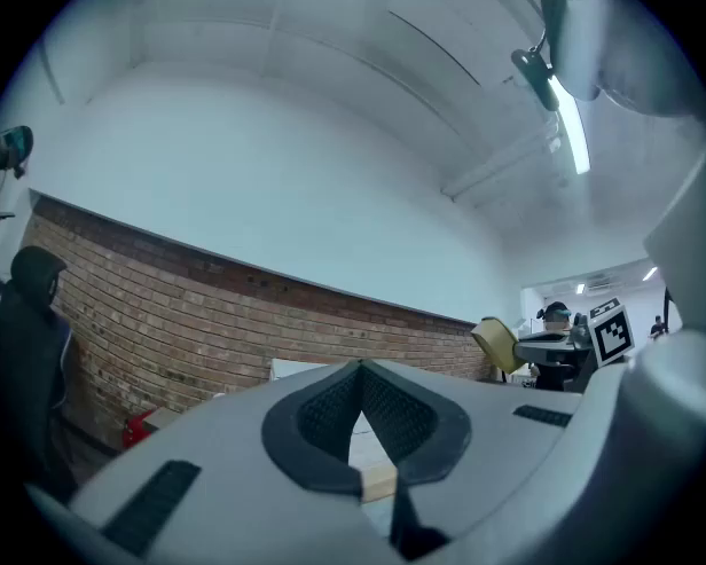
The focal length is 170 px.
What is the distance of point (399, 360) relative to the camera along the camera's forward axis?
1.233 metres

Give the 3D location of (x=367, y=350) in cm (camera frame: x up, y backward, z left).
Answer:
(-45.6, -112.1, -9.6)

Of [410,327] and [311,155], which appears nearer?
[311,155]

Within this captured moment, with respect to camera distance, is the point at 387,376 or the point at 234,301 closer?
the point at 387,376

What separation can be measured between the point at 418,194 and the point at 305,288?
4.455ft

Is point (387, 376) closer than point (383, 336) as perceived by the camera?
Yes

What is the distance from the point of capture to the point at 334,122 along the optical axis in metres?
1.161

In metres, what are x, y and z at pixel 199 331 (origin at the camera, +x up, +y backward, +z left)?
(-0.255, -0.701, 0.779)

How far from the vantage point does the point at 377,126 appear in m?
1.434

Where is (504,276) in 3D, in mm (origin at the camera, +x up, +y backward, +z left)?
(86, -2373, -2565)

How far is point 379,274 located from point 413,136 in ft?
5.597

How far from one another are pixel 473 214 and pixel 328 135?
2.194 meters

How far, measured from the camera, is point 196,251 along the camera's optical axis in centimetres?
74.4

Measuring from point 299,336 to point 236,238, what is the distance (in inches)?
24.16

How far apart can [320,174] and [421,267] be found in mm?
998

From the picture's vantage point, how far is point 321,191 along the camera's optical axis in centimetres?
99.8

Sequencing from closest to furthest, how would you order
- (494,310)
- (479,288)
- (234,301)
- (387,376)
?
(387,376), (234,301), (479,288), (494,310)

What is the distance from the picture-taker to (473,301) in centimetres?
165.9

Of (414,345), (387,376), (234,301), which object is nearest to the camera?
(387,376)

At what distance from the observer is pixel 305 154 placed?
985mm

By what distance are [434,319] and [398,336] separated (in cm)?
47.9

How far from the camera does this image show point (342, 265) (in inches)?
38.71

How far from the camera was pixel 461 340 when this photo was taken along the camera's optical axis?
1.666m
